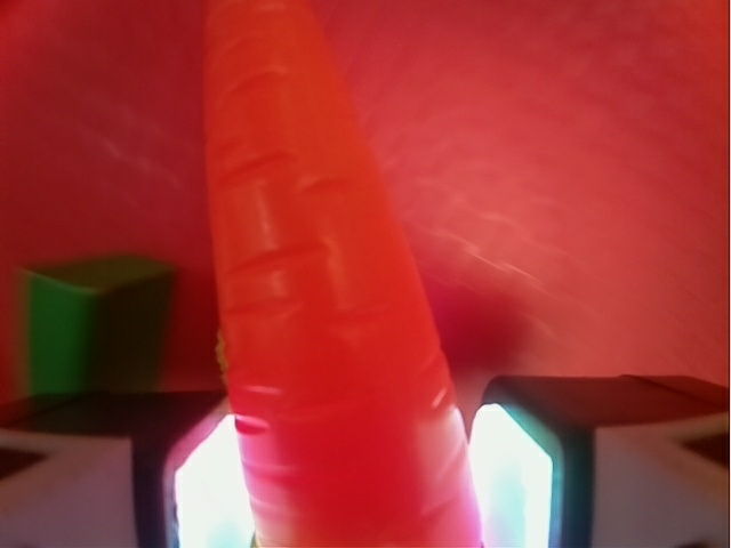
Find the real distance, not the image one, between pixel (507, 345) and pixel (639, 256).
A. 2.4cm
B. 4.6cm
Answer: B. 4.6cm
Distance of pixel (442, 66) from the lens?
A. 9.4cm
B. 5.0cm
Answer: A. 9.4cm
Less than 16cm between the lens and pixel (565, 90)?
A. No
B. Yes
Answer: B. Yes
